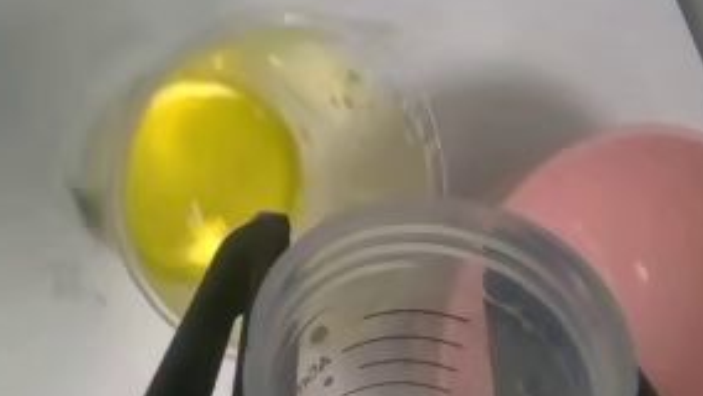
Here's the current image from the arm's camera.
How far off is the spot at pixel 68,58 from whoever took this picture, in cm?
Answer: About 26.7 cm
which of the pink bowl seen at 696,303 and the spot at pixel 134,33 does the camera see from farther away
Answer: The pink bowl seen at 696,303
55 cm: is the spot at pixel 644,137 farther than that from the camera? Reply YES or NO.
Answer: NO
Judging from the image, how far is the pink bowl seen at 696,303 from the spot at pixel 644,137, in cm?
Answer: About 8.9 cm
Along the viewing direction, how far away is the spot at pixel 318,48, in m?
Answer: About 0.299 m
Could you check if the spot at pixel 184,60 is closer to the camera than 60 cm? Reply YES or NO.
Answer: YES
